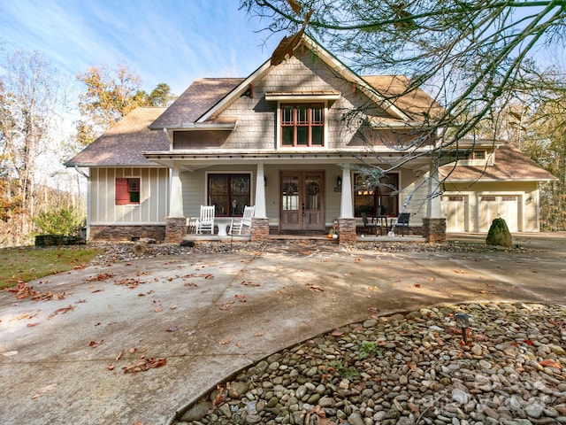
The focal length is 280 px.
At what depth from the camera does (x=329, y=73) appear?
10.5 m

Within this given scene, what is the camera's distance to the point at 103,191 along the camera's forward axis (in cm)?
1162

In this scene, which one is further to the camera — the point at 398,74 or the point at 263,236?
the point at 263,236

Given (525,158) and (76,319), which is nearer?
(76,319)

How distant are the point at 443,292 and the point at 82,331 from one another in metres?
4.47

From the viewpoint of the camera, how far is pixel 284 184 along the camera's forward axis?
38.0 ft

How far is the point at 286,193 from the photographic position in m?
11.6

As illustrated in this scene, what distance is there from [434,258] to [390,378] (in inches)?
218

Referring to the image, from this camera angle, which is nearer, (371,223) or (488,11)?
(488,11)

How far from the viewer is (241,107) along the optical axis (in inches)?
419

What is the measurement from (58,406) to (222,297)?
2104 millimetres

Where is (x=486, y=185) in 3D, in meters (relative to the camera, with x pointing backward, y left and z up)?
(-14.46, -10.55, 1.40)

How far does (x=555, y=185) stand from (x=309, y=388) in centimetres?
2366

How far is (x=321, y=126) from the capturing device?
1032 cm

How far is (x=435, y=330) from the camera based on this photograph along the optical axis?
2.77 m

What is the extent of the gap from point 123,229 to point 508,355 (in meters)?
12.5

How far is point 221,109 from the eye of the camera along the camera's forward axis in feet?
34.5

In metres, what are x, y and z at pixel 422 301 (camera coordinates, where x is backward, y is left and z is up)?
(-3.56, -1.77, -1.13)

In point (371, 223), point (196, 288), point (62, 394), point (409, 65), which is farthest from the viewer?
point (371, 223)

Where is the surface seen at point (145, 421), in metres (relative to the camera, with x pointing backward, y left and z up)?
(-1.66, 0.82, -1.24)

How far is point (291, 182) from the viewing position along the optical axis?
11.6m

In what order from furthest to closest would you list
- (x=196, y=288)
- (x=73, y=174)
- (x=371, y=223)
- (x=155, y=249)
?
(x=73, y=174) > (x=371, y=223) > (x=155, y=249) > (x=196, y=288)

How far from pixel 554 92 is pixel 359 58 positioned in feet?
7.97
